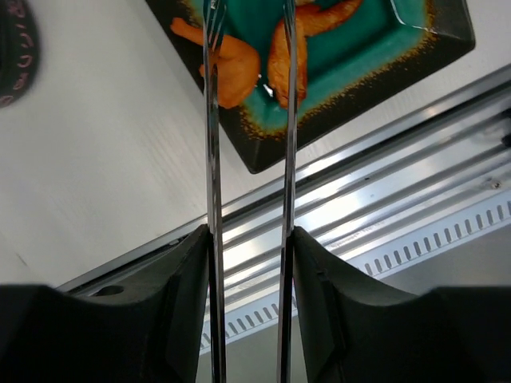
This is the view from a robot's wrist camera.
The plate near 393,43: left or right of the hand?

right

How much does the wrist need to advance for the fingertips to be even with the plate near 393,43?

17.0 centimeters

